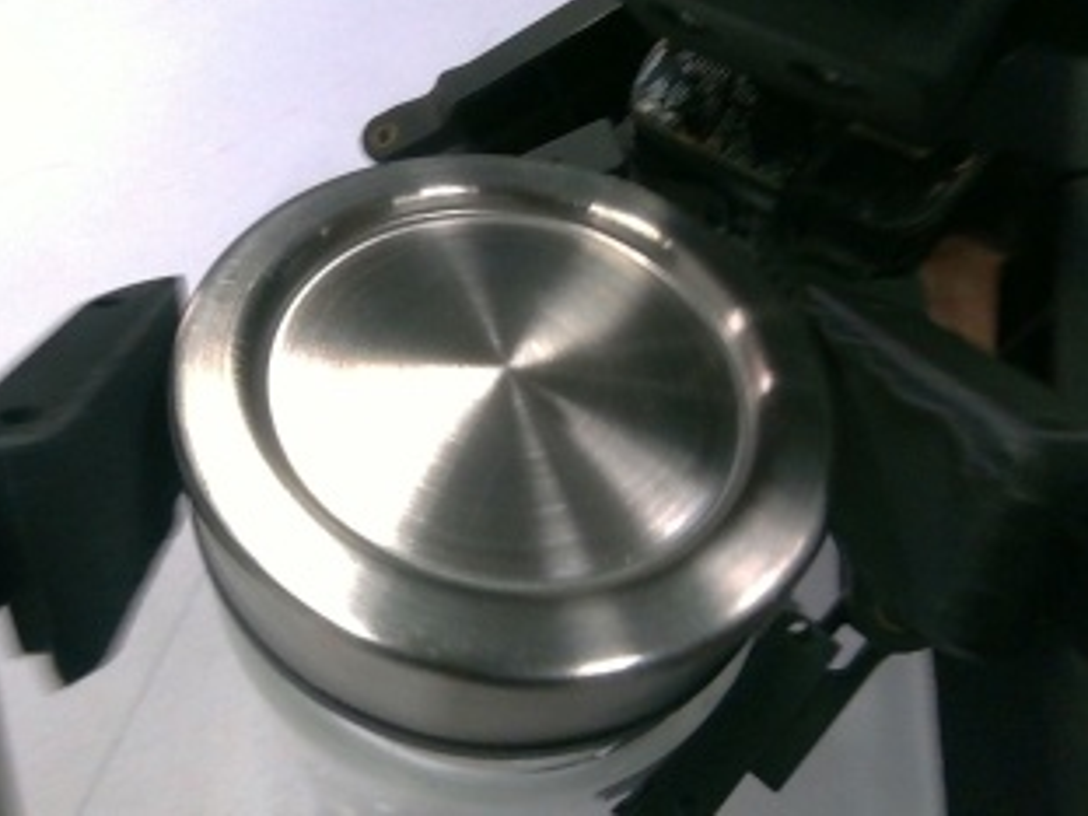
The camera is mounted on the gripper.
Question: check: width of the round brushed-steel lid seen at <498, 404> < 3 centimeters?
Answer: no

